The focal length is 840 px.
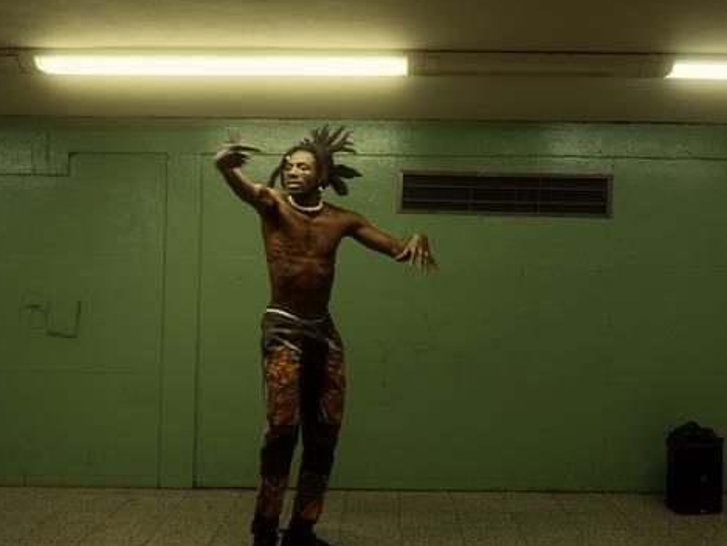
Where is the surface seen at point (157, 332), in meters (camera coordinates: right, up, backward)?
(-1.37, -0.40, -5.67)

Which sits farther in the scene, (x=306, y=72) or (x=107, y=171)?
(x=107, y=171)

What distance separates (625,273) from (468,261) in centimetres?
105

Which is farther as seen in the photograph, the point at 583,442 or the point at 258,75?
the point at 583,442

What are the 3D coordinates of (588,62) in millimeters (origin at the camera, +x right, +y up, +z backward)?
(1107, 1033, -4115)

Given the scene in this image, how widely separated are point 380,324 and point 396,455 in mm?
872

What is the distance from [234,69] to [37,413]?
9.09 feet

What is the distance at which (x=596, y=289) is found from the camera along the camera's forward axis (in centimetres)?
556

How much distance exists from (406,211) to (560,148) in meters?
1.11

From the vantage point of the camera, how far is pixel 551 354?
557 cm

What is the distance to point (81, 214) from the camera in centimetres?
573

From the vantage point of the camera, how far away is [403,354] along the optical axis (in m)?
5.59

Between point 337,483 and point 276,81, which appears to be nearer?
point 276,81

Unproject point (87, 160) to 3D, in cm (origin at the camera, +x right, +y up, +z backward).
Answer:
(-184, 75, -573)

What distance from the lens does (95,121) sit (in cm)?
573

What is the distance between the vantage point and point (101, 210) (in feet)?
18.8

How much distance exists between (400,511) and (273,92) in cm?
260

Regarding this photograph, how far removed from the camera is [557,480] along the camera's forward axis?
5.52m

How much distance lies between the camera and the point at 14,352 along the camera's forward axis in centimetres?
569

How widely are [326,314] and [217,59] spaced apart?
1.39 m

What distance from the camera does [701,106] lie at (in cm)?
504
